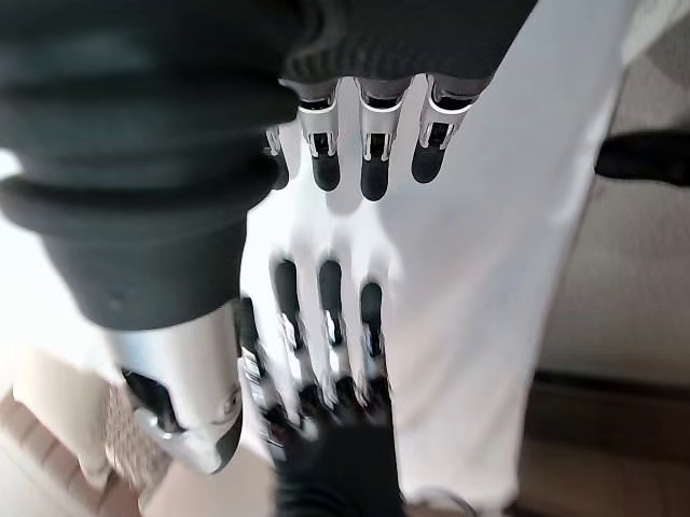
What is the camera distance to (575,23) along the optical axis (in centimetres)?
16.7

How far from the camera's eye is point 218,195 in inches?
2.60

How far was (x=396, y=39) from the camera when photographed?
6.9 centimetres

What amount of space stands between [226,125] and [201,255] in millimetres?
29

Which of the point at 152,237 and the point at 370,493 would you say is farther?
the point at 370,493

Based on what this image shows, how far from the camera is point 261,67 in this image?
60 millimetres

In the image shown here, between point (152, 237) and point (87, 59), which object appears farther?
point (152, 237)

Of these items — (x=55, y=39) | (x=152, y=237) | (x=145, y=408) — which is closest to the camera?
(x=55, y=39)

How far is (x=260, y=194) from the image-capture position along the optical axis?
7.4cm

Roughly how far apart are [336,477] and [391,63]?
0.687 feet

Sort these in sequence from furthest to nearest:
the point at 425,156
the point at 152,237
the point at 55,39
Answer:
the point at 425,156 > the point at 152,237 > the point at 55,39

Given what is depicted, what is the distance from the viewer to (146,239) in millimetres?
66

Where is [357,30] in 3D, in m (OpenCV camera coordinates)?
(0.006, -0.048, 0.067)

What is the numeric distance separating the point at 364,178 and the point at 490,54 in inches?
4.11

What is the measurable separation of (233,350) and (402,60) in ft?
0.287

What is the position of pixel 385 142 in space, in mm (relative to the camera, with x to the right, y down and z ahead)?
(26, -61, 157)

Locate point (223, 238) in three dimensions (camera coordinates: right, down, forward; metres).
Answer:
(-0.024, -0.008, 0.077)

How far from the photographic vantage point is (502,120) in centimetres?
20.7

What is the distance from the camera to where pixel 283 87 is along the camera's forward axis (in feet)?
0.225

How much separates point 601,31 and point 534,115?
0.151ft

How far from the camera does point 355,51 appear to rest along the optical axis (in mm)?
72

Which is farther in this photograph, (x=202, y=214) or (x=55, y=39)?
(x=202, y=214)
